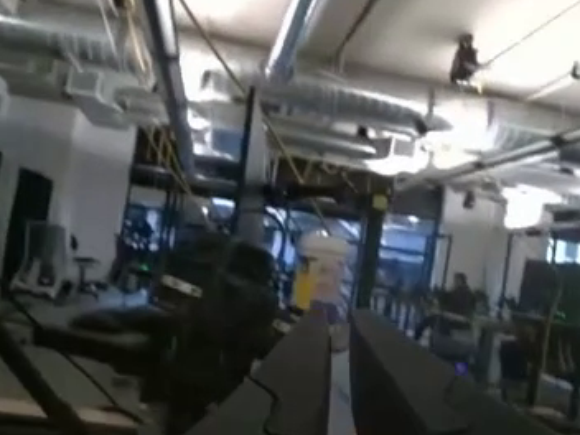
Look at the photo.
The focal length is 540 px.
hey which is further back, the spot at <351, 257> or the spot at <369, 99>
the spot at <369, 99>
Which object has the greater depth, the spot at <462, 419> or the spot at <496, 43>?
the spot at <496, 43>
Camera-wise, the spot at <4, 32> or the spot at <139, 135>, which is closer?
the spot at <4, 32>
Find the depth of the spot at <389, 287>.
about 4.83m
